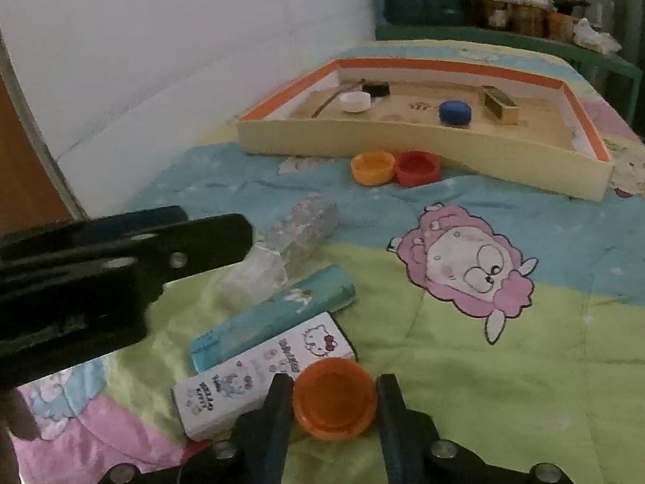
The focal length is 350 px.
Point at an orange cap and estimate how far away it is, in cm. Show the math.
Pixel: (335, 398)
Edge pixels: (335, 357), (335, 441)
Apparent size = 441 − 357 = 84 px
Physical size ≈ 3.0 cm
Depth = focal length × physical size ÷ apparent size = 350 × 3.0 ÷ 84 = 12.5 cm
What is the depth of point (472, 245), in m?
0.175
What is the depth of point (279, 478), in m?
0.084
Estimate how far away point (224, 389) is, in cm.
12.8
